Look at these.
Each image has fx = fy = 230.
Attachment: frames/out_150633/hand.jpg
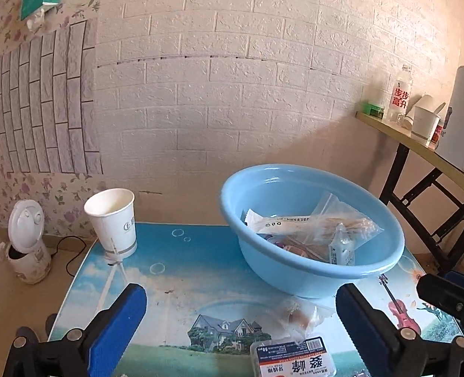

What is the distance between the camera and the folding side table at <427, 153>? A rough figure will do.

36 centimetres

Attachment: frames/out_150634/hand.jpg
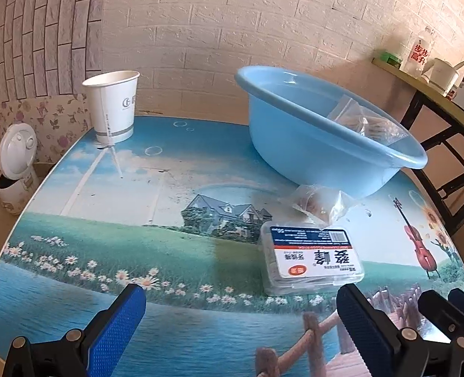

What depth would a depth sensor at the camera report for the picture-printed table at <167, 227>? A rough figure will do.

18 centimetres

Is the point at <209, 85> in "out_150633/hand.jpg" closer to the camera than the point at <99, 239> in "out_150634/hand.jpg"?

no

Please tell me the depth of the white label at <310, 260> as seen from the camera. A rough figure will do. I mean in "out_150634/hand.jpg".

15 centimetres

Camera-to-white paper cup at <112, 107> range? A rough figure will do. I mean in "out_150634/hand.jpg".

23 centimetres

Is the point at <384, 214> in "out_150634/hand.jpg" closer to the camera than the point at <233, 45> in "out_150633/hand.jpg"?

yes

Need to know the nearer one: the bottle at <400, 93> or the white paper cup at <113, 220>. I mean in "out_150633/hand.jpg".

the white paper cup

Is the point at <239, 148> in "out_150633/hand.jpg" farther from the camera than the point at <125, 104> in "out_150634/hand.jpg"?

yes

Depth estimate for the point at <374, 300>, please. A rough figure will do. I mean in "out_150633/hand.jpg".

25 centimetres

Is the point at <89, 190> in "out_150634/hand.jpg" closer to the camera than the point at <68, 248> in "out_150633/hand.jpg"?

yes

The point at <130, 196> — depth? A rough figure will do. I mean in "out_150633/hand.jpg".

30 centimetres

